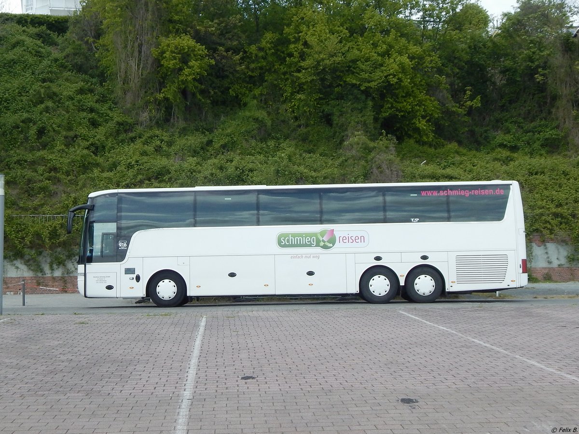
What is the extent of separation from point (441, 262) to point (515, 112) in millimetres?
24233

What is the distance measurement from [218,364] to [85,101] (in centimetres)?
2850

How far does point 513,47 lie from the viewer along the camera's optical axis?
39.6 m

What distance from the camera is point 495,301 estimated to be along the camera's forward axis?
19.4 meters

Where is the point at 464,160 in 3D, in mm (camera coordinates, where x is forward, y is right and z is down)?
(32750, 9429, -3056)

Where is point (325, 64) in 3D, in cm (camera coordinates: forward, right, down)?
(3359, 199, -844)

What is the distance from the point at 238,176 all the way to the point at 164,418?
2316 cm

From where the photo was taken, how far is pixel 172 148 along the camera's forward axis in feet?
104

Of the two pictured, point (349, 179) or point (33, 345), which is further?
point (349, 179)

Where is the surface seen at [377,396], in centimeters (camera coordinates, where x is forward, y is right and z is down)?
(695, 100, 206)

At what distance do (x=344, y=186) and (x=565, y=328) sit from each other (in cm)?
818

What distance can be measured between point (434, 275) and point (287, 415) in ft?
42.8

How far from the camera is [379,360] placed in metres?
9.05

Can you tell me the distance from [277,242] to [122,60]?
70.6 feet

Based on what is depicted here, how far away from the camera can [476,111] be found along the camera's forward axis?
132 feet

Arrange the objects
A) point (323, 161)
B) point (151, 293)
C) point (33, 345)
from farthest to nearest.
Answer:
point (323, 161), point (151, 293), point (33, 345)

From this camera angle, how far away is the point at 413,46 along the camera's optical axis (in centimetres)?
3512

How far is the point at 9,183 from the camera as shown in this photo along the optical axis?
1096 inches

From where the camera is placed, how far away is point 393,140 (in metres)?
33.6

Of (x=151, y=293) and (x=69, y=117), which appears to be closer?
(x=151, y=293)

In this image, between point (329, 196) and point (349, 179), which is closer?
point (329, 196)

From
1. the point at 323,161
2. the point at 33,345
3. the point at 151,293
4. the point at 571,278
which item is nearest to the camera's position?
the point at 33,345

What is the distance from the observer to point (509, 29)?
39.6 meters
